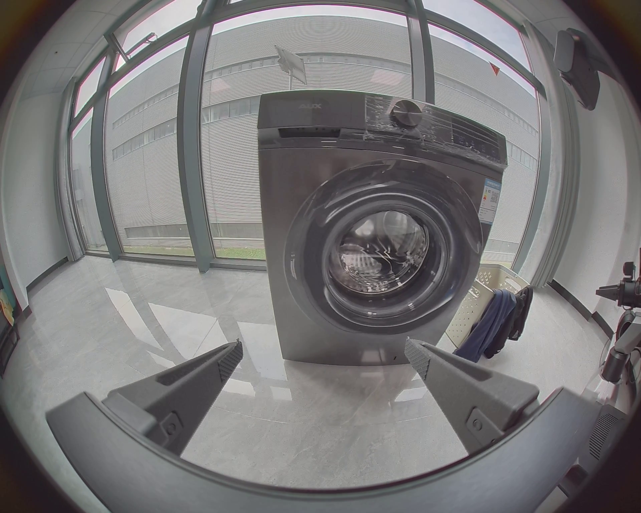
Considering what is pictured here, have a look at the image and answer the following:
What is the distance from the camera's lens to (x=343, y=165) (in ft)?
1.028

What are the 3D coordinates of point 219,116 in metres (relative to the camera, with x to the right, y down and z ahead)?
(-0.668, -0.928, 0.856)

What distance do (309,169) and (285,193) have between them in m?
0.071

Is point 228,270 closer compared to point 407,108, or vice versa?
point 407,108

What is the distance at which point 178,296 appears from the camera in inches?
35.94

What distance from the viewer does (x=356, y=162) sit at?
30.9 cm

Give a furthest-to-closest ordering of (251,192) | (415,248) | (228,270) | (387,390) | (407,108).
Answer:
(228,270), (251,192), (387,390), (415,248), (407,108)

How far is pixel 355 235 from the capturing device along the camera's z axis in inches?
15.41

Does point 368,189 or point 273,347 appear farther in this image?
point 273,347

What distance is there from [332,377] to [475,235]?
2.110 feet

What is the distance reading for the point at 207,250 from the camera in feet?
3.984

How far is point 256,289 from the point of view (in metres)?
1.056

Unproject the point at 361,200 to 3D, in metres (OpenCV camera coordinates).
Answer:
(0.083, -0.112, 0.337)

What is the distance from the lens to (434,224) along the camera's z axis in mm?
345

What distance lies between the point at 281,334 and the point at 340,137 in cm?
57.6

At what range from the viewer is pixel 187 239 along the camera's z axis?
1.233m

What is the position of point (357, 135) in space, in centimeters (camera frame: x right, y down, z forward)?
(7.0, -22.6, 28.1)

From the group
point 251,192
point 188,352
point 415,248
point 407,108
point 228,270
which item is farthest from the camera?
point 228,270

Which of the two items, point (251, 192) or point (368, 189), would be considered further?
point (251, 192)

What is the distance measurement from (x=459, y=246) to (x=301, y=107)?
1.458 feet

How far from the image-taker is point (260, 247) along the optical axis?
4.131ft

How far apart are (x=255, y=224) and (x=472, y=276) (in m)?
1.215

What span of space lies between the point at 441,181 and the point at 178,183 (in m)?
1.569
